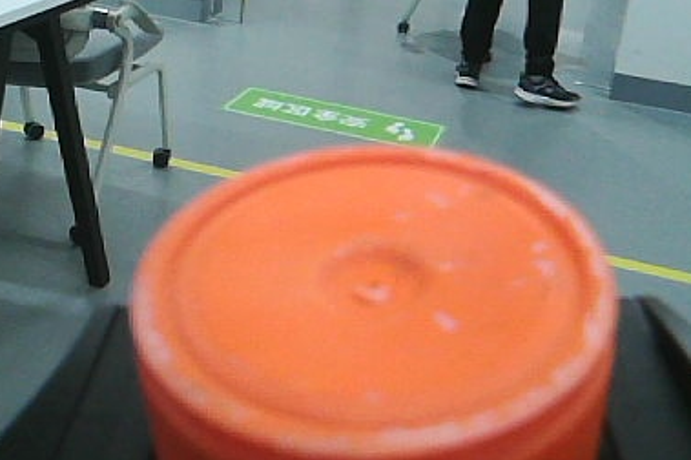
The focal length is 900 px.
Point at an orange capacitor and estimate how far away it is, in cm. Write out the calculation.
Location: (378, 347)
Opposite edges: (139, 364), (613, 364)
Apparent size = 613 - 139 = 474 px
Physical size ≈ 4.0 cm
Distance from the camera = focal length * physical size / apparent size = 900 * 4.0 / 474 = 7.6 cm
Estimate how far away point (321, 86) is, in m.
3.48
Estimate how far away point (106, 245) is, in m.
2.18
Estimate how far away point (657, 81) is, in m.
3.66
